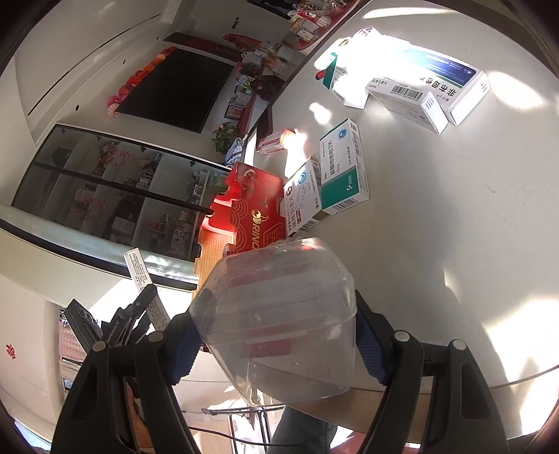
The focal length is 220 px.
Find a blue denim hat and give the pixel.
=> no blue denim hat in view
Distance of pixel [307, 217] from the lens? Measure in centimetres. Just the number.
=> 25.8
Locate the table with one point.
=> [454, 227]
